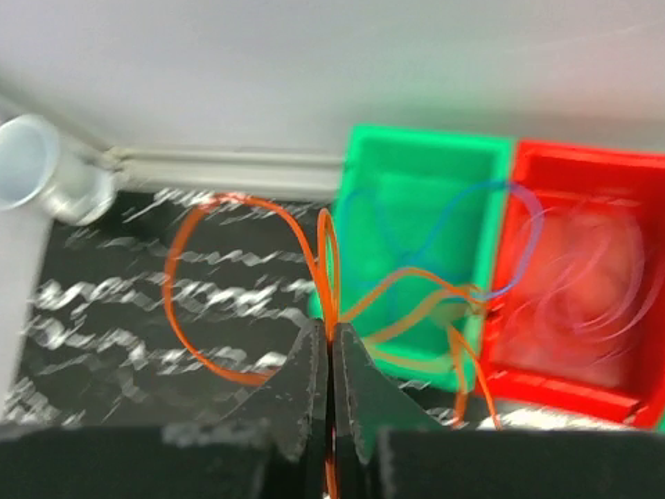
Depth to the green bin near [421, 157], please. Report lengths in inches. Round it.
approx. 17 inches
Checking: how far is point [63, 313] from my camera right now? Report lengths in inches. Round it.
approx. 22 inches
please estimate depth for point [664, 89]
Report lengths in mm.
approx. 355 millimetres
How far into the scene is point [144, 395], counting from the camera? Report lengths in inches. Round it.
approx. 20 inches
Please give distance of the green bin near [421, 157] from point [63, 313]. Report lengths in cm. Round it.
approx. 39 centimetres
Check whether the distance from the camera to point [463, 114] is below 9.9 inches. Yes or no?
no
